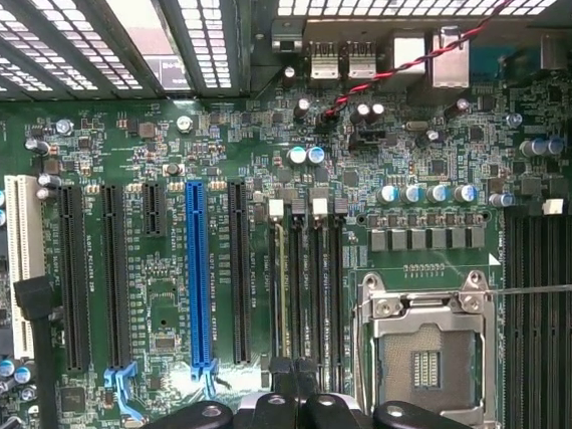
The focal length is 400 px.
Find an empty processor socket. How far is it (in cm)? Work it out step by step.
Pixel: (430, 356)
Edge pixels: (366, 350), (495, 352)
Size in pixels = √((495 - 366)² + (352 - 350)²) = 129 px
True size ≈ 7.0 cm
Distance from the camera = focal length · true size / size in pixels = 400 · 7.0 / 129 = 21.7 cm
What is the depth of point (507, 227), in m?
0.206
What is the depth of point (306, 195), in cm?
20.0
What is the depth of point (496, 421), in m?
0.209
